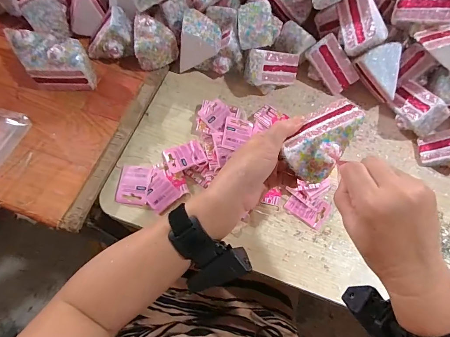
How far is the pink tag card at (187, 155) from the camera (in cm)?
46.9
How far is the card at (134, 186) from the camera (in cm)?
45.2
